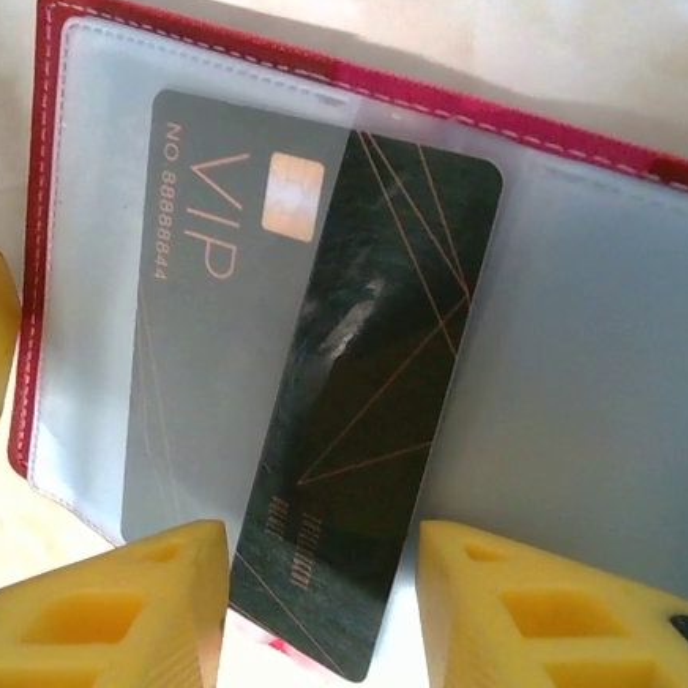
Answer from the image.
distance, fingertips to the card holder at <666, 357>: 5.5cm
